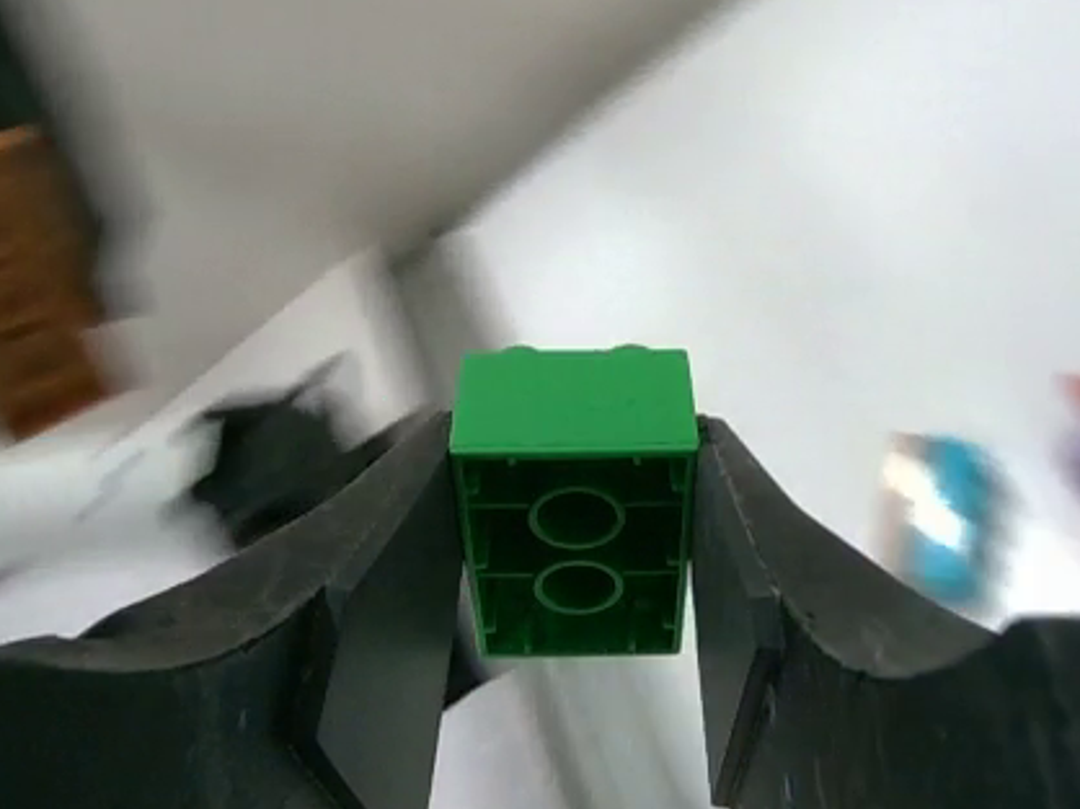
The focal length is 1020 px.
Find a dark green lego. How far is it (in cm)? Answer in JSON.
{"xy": [574, 445], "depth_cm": 12.9}
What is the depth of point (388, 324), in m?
0.744
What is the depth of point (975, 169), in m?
0.539
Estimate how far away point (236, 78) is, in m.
0.699
